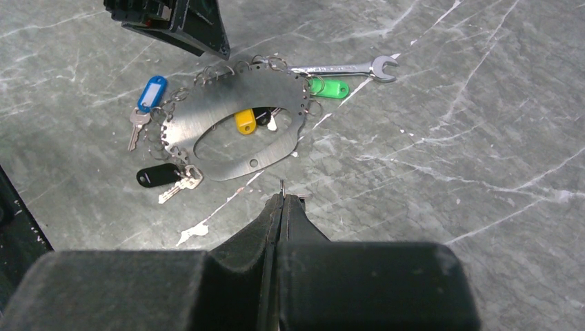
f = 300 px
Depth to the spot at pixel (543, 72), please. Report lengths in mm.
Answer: Depth: 345 millimeters.
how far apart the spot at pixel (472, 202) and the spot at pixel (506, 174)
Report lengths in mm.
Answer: Best guess: 50 millimeters.
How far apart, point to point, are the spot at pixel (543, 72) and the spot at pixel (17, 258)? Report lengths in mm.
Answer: 612 millimeters
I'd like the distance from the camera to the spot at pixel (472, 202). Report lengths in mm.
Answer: Around 309 millimeters.
